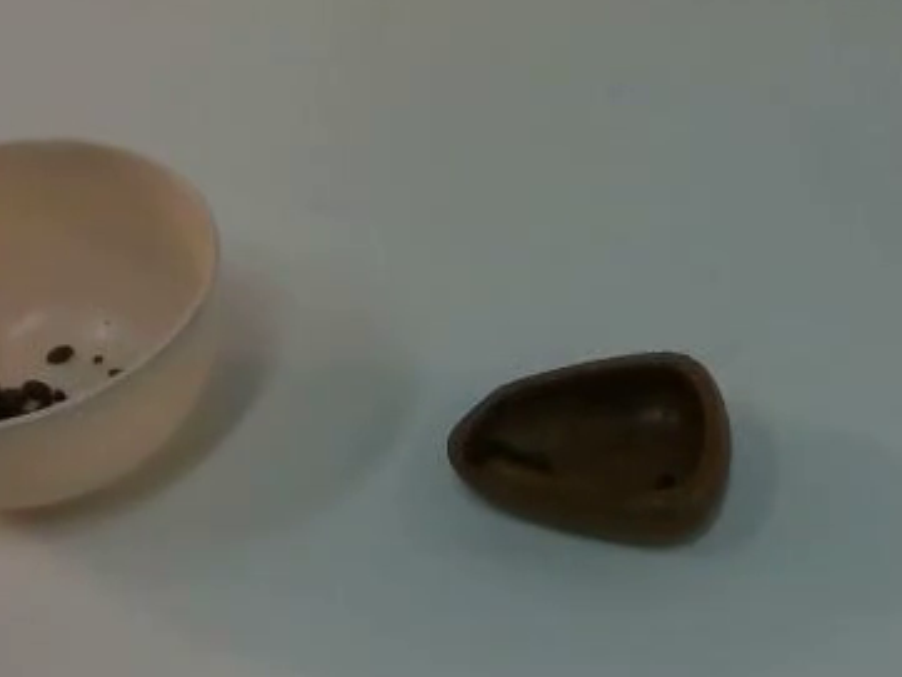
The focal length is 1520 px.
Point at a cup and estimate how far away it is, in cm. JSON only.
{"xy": [595, 448], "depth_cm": 52.2}
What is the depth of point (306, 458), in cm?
53.1
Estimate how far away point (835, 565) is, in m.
0.493
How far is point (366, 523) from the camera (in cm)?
51.1
